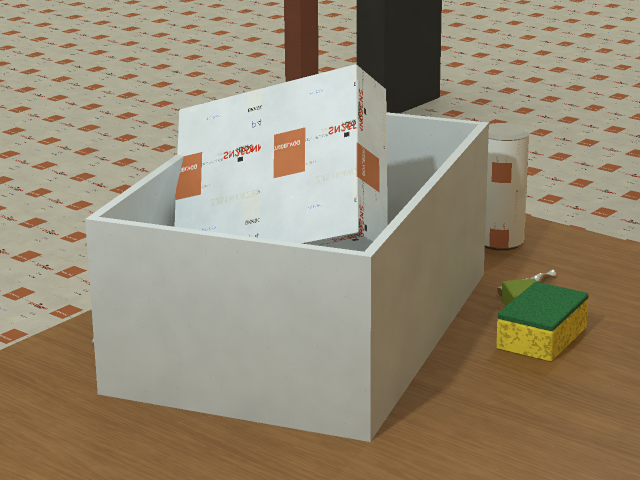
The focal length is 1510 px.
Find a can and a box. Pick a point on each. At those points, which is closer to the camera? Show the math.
Can: pixel (506, 186), depth ≈ 163.8 cm
Box: pixel (289, 162), depth ≈ 138.7 cm
Compare the depths: 138.7 < 163.8
Answer: box
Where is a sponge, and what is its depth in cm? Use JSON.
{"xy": [542, 321], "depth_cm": 140.8}
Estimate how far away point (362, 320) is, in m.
1.239
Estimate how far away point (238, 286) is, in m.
1.269
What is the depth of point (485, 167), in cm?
155.5
